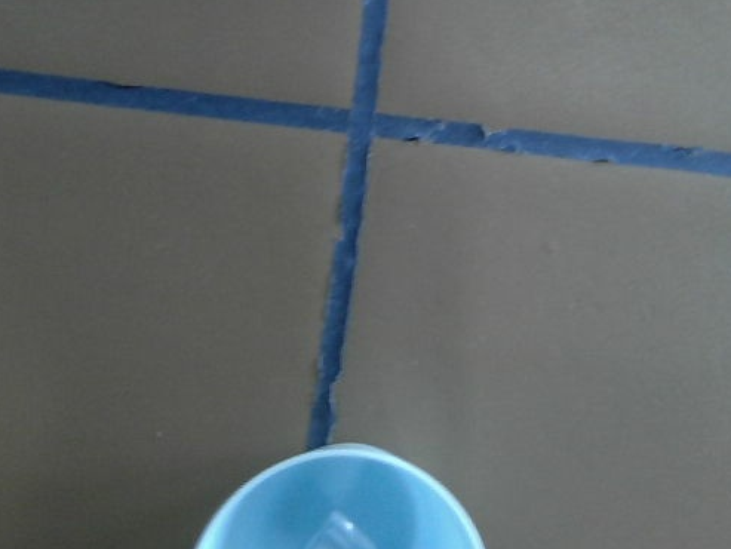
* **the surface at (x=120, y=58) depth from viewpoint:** 27 cm.
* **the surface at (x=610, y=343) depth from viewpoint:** 26 cm.
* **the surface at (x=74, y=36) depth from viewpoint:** 28 cm.
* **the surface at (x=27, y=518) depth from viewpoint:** 26 cm.
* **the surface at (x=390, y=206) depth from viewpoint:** 27 cm.
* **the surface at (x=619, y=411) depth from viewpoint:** 26 cm.
